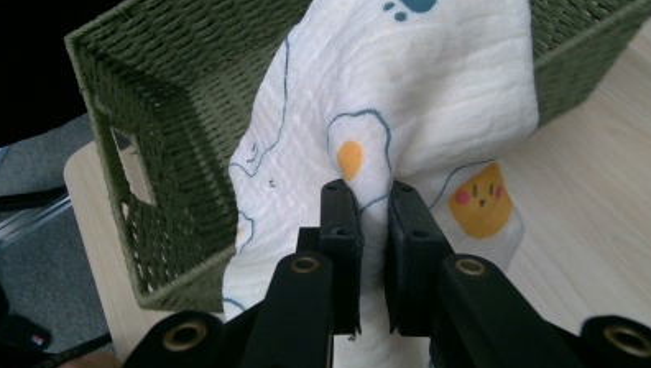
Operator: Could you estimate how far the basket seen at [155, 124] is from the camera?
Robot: 39.4 centimetres.
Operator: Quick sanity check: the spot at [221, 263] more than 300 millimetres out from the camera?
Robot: No.
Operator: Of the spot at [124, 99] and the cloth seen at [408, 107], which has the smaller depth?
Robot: The cloth seen at [408, 107].
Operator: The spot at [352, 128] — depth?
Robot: 8.4 centimetres.
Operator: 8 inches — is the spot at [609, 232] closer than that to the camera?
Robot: No.
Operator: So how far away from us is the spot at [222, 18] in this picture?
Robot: 36.9 centimetres.
